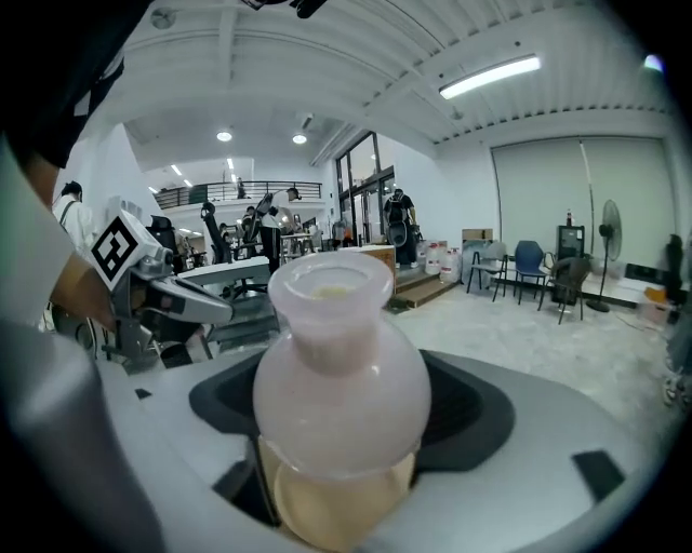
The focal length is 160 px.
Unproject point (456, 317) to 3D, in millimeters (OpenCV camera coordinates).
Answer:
(1172, 464, 1511)

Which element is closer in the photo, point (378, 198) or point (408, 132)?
point (408, 132)

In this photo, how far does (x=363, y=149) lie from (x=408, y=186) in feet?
9.72

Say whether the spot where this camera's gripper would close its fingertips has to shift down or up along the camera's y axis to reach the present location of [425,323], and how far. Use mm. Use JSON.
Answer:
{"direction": "down", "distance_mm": 446}

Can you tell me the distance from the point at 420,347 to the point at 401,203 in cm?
232.1

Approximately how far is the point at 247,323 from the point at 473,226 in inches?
150.68

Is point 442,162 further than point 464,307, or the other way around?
point 442,162

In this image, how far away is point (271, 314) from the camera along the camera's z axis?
1535 millimetres

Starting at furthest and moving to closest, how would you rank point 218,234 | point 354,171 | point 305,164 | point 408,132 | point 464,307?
point 305,164 → point 354,171 → point 408,132 → point 464,307 → point 218,234

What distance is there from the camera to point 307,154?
672.4cm

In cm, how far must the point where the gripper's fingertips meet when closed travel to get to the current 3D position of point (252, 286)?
195.6

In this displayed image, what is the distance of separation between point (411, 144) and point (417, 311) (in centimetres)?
288.9

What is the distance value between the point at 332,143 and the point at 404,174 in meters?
3.93

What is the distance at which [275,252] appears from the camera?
97.19 inches

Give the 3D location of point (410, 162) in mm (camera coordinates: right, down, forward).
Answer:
(1548, -2705, 3369)

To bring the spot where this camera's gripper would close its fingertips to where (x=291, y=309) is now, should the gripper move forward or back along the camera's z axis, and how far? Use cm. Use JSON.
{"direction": "back", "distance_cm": 5.2}

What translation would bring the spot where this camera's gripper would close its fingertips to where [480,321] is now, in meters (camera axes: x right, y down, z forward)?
(1.370, 0.435, 1.243)

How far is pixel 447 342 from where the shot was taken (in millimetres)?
1146

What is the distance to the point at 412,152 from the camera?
3.23 meters

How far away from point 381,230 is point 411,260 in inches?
95.20

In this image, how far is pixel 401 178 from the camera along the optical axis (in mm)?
3696

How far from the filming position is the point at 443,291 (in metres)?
2.22

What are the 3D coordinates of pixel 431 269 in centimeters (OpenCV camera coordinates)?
(146.6, -6.9, 261.4)

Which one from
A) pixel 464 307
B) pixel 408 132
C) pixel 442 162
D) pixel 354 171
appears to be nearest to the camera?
pixel 464 307

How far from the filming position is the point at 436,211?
3165 mm

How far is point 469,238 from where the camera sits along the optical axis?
2586 mm

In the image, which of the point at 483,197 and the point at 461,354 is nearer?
the point at 461,354
